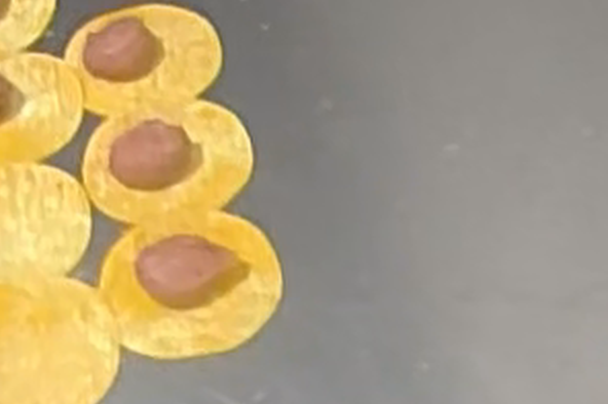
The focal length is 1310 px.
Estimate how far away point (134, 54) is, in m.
0.70
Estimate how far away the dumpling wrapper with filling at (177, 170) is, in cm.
66.3
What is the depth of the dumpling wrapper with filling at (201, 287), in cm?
61.8
